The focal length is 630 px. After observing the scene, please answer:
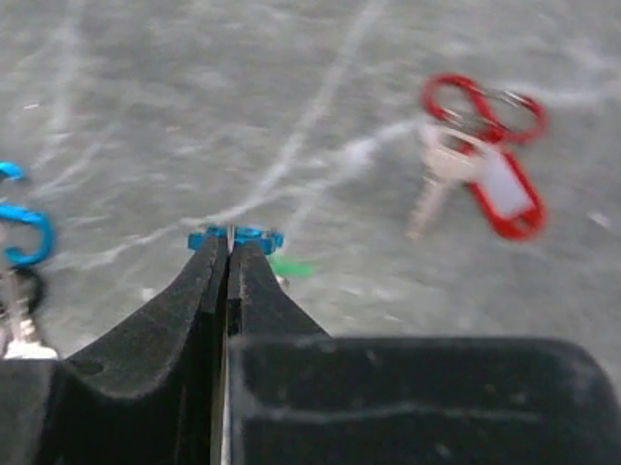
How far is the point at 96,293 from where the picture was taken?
0.270 m

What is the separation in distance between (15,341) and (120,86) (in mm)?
124

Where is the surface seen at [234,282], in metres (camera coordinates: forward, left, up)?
(0.112, 0.014, -0.009)

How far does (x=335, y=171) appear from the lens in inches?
10.87

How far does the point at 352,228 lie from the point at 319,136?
4.4cm

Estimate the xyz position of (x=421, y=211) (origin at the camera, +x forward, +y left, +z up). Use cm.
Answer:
(27.0, -4.6, 1.0)

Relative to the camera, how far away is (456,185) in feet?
0.895

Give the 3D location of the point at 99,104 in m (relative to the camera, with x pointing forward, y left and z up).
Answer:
(0.285, 0.100, 0.061)

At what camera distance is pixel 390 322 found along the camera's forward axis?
0.264 metres

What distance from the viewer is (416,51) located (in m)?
0.285

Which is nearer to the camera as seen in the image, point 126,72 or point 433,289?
point 433,289

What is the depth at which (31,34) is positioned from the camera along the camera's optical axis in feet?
0.963

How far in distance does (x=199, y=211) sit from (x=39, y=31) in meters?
0.126

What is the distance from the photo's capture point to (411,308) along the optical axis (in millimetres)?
265

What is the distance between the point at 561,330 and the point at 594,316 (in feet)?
0.048

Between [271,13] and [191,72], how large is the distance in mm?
47

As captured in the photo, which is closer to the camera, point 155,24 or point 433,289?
point 433,289

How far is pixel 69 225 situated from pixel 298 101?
0.118 m

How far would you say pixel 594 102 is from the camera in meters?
0.278

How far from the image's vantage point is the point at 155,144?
28.1 cm
